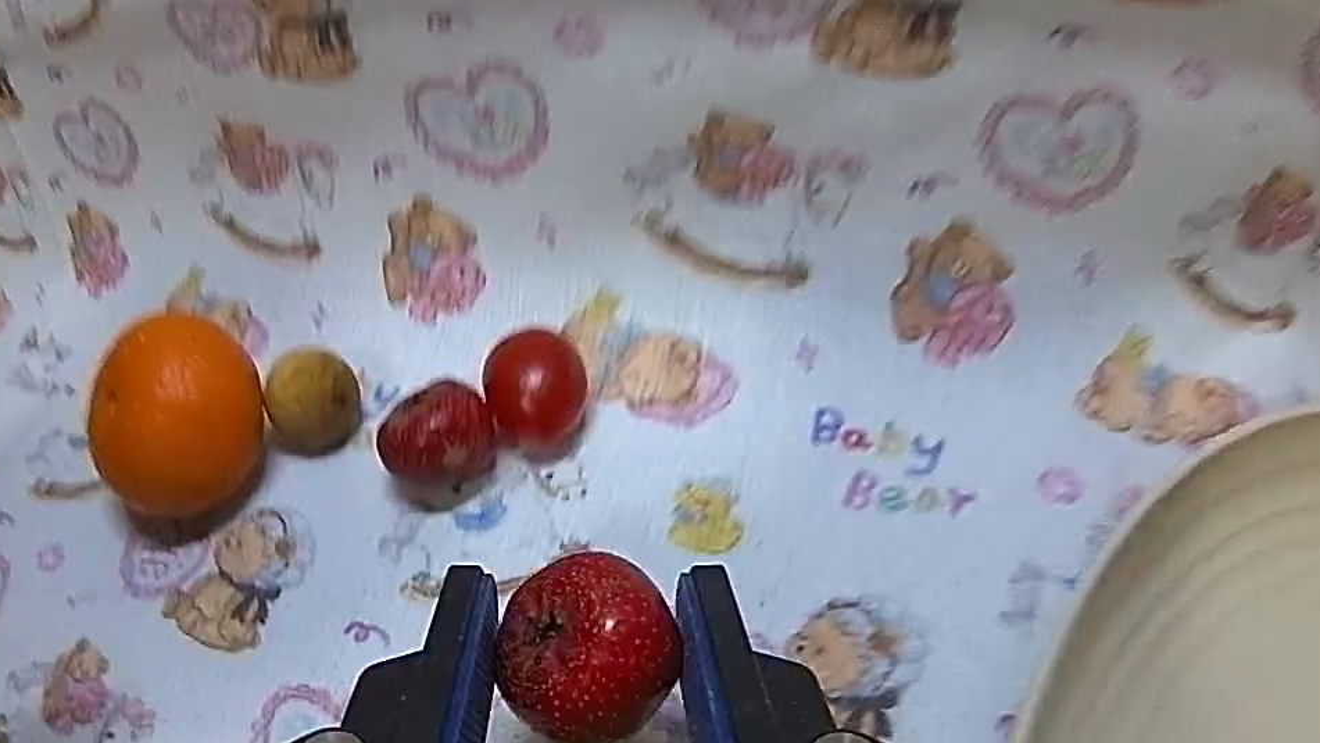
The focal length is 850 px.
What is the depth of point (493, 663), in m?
0.113
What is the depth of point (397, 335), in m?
0.225
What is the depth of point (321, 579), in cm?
18.1
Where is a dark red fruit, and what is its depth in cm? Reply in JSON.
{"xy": [589, 633], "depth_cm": 11.0}
